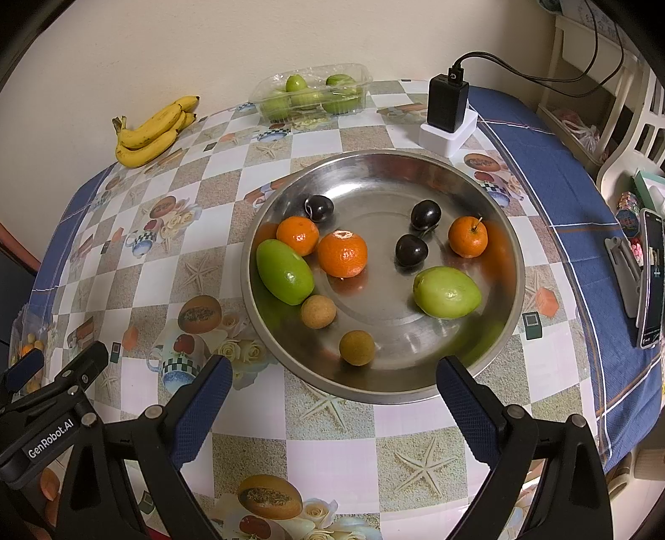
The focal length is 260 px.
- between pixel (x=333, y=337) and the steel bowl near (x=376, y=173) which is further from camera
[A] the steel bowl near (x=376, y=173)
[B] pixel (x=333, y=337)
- A
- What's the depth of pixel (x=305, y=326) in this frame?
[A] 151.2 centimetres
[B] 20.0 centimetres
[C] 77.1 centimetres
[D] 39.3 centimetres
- B
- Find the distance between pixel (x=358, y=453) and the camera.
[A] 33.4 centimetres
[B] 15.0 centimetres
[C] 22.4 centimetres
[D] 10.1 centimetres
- B
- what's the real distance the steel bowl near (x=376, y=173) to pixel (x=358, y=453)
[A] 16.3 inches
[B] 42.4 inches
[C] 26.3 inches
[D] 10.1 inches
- D
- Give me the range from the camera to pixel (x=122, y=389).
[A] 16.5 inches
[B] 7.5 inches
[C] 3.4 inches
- B
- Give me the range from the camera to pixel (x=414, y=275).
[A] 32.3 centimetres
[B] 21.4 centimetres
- B
